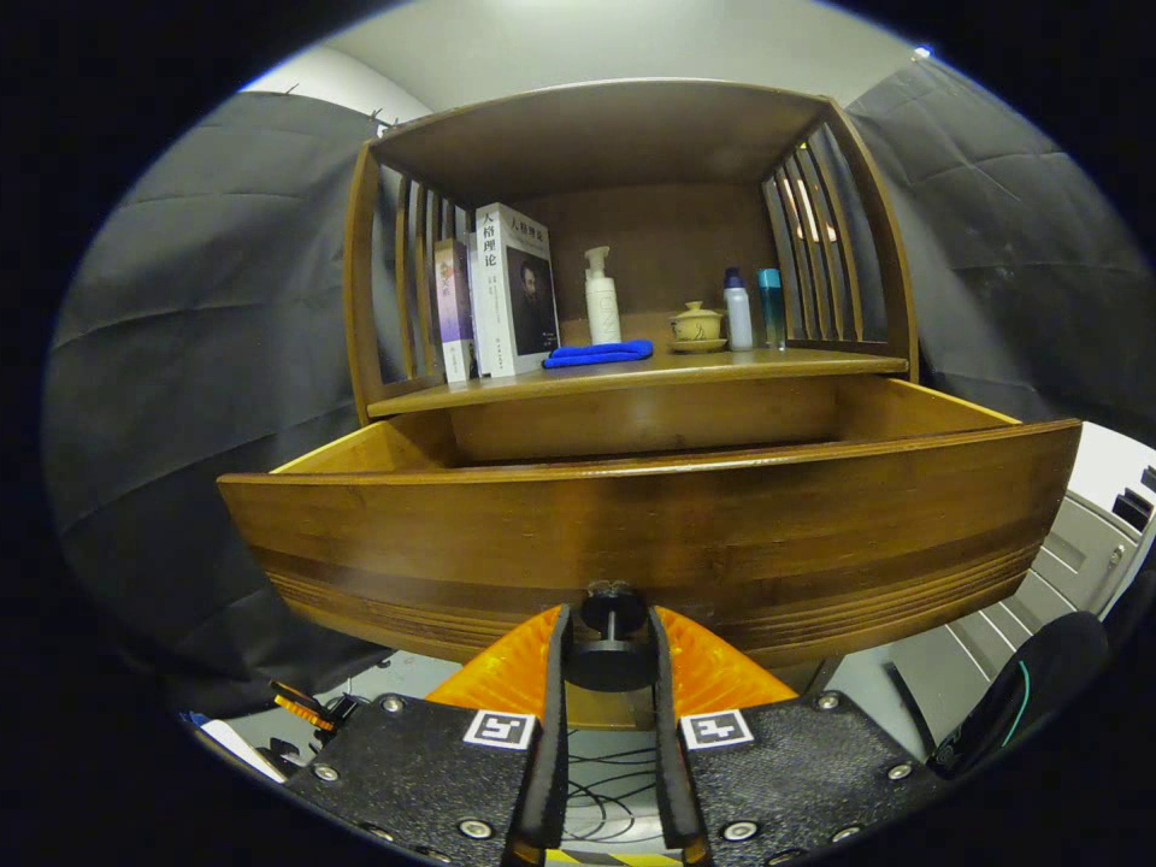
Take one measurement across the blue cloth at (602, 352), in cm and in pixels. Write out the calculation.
Real span: about 13.9 cm
Endpoints: (546, 358), (653, 348)
Span in the image = sqrt((653 - 546)^2 + (358 - 348)^2) = 107 px
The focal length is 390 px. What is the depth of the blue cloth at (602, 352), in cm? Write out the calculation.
Distance = focal length * real span / span in the image = 390 * 13.9 / 107 = 50.7 cm
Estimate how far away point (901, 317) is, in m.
0.262
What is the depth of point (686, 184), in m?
0.509
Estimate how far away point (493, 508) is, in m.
0.140
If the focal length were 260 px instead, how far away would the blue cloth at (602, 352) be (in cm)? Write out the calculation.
Distance = focal length * real span / span in the image = 260 * 13.9 / 107 = 33.8 cm
